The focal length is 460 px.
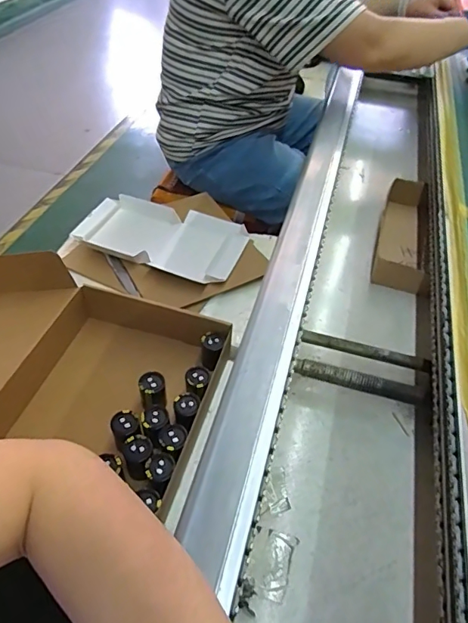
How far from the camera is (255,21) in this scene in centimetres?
82.1

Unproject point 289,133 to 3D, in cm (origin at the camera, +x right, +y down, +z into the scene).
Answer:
(14.1, -45.5, 116.9)

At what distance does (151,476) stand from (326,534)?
0.208 m

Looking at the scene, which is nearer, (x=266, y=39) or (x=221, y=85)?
(x=266, y=39)

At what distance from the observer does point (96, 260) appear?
83.7cm

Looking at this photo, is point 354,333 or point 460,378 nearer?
point 460,378

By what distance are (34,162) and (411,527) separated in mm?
2174

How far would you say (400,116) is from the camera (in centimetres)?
110.3

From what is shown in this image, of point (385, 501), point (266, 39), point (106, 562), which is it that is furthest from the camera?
point (266, 39)

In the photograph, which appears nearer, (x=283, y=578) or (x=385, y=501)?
(x=283, y=578)

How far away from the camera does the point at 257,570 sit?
397 mm

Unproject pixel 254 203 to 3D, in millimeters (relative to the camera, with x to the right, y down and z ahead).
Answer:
(45, -238, 1005)

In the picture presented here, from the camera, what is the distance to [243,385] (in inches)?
15.31

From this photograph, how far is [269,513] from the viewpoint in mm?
429

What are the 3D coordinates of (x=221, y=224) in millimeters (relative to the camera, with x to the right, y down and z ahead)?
(-23, -168, 879)

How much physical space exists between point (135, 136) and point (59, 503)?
2.287 m

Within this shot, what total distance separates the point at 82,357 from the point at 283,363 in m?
0.393

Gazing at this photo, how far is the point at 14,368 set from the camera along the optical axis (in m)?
0.598

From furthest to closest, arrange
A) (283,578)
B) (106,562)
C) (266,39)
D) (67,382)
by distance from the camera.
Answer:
(266,39)
(67,382)
(283,578)
(106,562)

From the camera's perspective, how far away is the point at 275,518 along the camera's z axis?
1.403 feet

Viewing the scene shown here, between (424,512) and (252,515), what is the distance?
0.205 m

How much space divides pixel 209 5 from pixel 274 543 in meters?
0.893

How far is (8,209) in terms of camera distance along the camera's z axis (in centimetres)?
202.7
